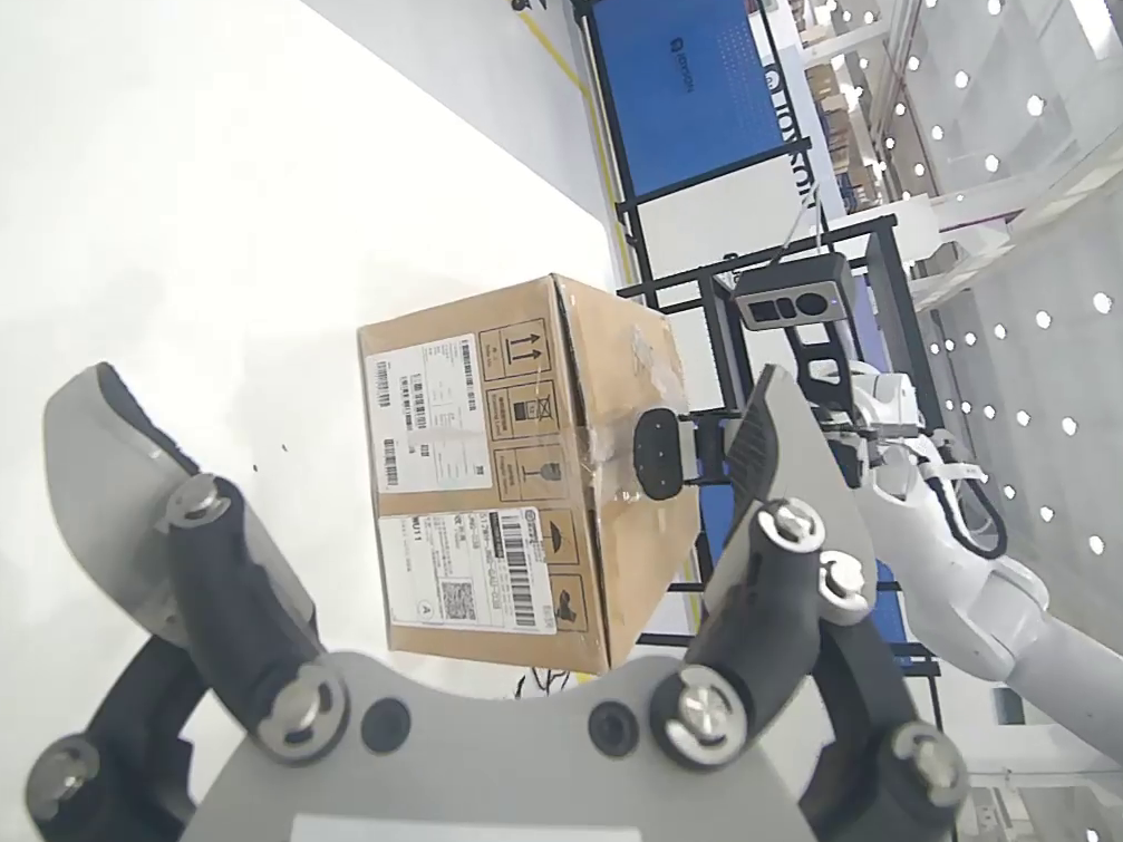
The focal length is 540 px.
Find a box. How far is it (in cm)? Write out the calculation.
Position in the image: (521, 538)
Edge pixels: (512, 286), (553, 667)
Span in pixels = √((553 - 512)² + (667 - 286)²) = 383 px
Physical span ≈ 23.1 cm
Depth = focal length · physical span / span in pixels = 540 · 23.1 / 383 = 32.6 cm
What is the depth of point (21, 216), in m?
0.230
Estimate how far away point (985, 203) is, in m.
4.226
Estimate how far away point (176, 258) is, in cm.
29.3
